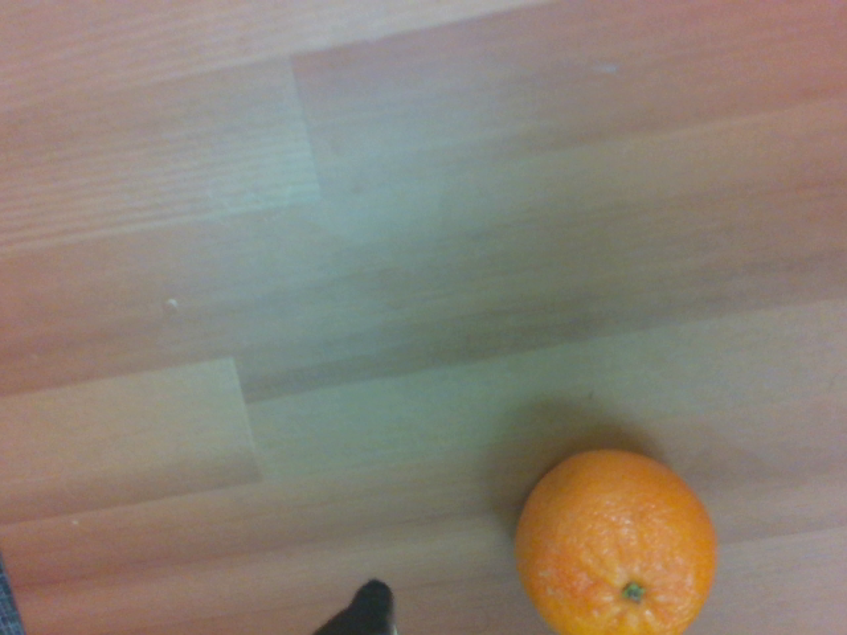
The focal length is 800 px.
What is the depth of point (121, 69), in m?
0.225
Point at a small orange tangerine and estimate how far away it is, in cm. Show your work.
Pixel: (614, 544)
Endpoints: (515, 542), (716, 542)
Apparent size = 716 - 515 = 201 px
Physical size ≈ 5.1 cm
Distance from the camera = focal length × physical size / apparent size = 800 × 5.1 / 201 = 20.3 cm
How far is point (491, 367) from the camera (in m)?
0.232
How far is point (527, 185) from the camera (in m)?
0.223
